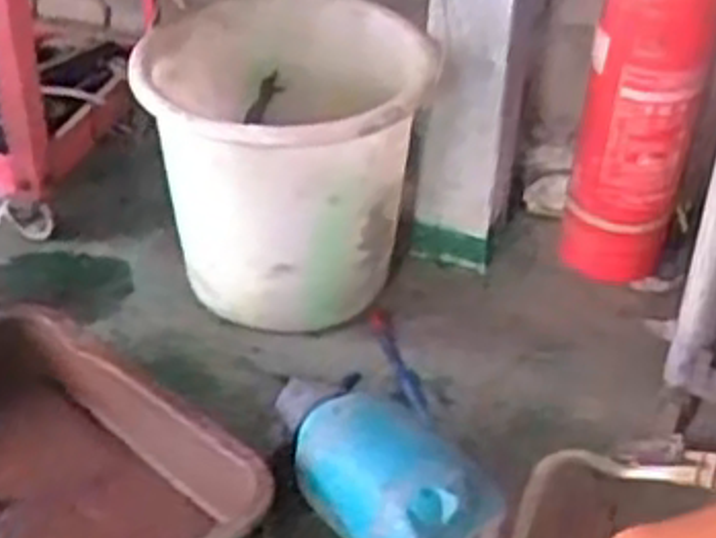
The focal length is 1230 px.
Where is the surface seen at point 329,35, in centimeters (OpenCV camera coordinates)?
(-3.7, -27.4, 145.8)

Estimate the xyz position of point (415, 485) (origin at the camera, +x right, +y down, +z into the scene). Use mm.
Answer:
(48, 189, 1075)

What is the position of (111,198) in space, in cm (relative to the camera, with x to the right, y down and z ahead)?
(-32.0, -9.1, 156.7)

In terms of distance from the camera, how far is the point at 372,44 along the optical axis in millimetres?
1460

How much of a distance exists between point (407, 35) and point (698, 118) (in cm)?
34.2

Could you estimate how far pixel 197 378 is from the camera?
4.611ft

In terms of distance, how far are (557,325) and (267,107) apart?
0.440 m

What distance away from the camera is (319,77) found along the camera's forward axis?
1490 millimetres

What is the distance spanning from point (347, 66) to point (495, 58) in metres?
0.180

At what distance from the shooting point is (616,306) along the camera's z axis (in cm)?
154.6

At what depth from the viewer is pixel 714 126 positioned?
145.7cm

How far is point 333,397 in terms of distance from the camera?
4.026 feet

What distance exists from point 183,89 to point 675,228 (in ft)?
2.093

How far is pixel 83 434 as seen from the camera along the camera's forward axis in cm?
130.5

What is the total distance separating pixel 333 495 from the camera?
113.1 cm

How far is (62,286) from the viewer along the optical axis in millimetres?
1556
